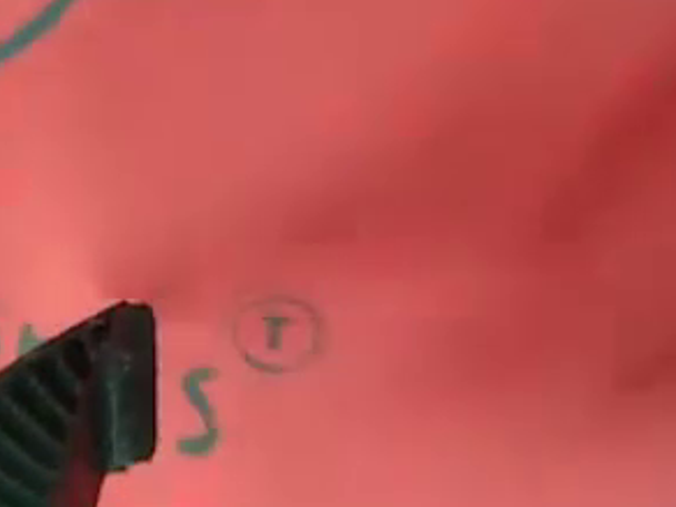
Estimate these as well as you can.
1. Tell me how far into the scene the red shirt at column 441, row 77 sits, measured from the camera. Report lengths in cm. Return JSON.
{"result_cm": 12.3}
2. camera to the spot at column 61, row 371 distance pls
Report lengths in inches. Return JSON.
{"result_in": 4.5}
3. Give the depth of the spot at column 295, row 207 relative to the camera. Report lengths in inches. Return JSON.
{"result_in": 5.1}
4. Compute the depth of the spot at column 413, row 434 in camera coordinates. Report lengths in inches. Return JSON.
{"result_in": 5.4}
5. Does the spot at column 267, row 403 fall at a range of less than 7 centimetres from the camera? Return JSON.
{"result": false}
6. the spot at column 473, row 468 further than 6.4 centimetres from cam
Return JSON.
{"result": true}
